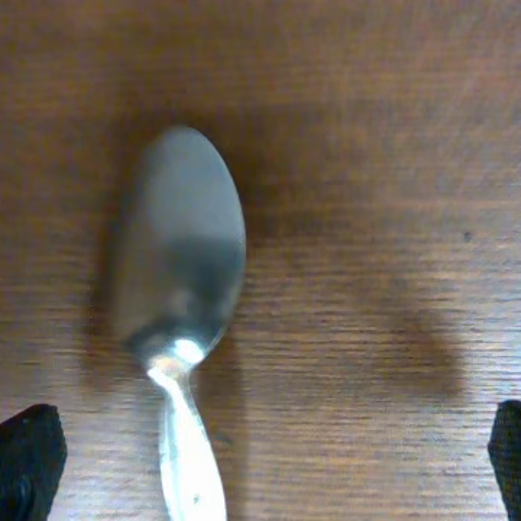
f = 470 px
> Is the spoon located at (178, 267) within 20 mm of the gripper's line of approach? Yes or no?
No.
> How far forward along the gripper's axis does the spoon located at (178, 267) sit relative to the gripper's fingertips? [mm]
12
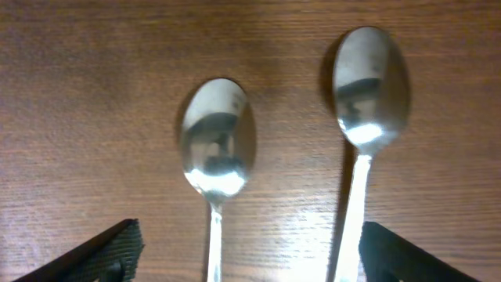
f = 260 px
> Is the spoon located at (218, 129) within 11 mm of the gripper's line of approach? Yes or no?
No.
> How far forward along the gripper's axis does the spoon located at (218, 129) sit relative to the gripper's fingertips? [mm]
57
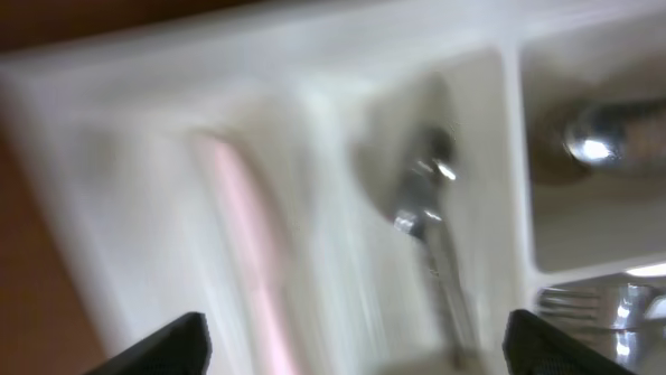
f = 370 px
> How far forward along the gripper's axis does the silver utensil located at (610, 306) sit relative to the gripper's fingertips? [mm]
85
